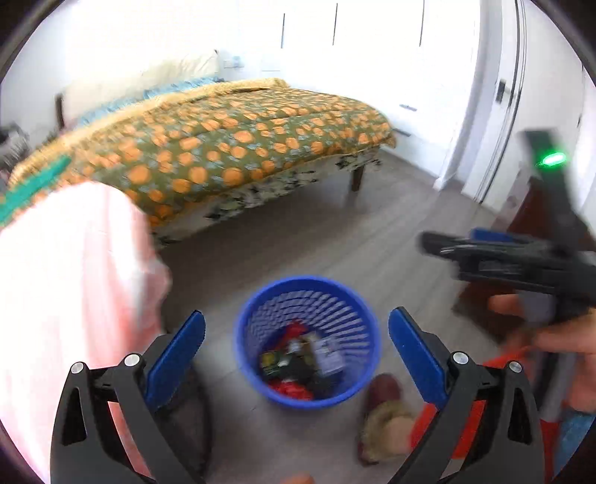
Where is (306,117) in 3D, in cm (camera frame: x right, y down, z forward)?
(3.0, -46.2, 70.2)

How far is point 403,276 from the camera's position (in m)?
0.81

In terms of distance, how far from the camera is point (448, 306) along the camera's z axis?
0.71 m

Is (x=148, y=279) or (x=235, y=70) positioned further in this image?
(x=235, y=70)

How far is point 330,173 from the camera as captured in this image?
94.2cm

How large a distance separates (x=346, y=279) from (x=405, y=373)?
1.258 ft

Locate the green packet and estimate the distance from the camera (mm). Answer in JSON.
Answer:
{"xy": [274, 363], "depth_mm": 492}

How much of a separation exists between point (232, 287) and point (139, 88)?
2.11 m

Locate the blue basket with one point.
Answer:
(261,376)

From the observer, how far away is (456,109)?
1043mm

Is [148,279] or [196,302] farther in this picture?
[196,302]

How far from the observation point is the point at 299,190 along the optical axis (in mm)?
1185

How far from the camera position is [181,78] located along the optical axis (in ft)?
5.08

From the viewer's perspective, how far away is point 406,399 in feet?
1.60

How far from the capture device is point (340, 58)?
4.712ft

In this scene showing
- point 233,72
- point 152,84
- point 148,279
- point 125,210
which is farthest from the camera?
point 233,72

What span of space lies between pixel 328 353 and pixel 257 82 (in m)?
1.55

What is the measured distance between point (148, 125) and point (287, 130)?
48.6 centimetres

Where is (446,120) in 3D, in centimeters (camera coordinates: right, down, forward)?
(103.3, -89.7, 114.7)

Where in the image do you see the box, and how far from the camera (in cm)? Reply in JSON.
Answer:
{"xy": [328, 356], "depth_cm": 49.1}
